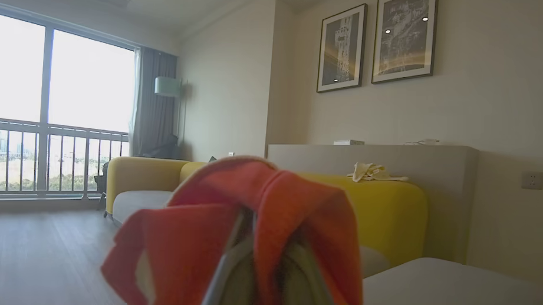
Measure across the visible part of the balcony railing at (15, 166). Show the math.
Physical span ~ 71.4 cm
Opposite edges: (13, 194), (21, 121)
Span in the image = sqrt((21 - 13)**2 + (194 - 121)**2) = 73 px
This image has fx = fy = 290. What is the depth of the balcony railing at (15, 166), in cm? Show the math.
Distance from the camera = focal length * physical span / span in the image = 290 * 71.4 / 73 = 283.6 cm
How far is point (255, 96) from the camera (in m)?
2.50
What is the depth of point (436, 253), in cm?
138.9
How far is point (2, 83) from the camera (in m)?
2.65
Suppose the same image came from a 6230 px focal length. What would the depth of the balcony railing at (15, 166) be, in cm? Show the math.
Distance from the camera = focal length * physical span / span in the image = 6230 * 71.4 / 73 = 6093.5 cm
